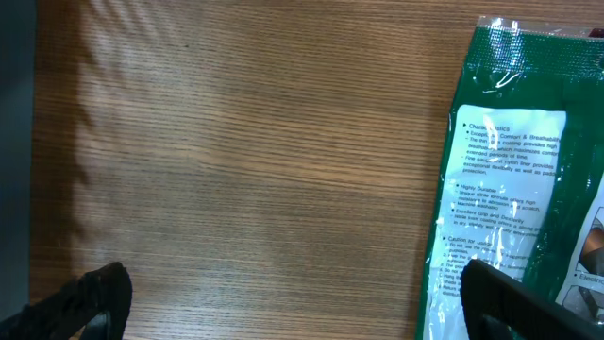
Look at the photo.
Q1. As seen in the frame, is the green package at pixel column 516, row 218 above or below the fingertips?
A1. above

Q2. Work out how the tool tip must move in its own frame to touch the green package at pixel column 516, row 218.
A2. 127 millimeters to the right; 32 millimeters down; 77 millimeters forward

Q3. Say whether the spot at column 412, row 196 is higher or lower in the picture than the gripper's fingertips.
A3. higher

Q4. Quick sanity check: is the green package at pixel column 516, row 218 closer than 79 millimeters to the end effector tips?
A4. nope

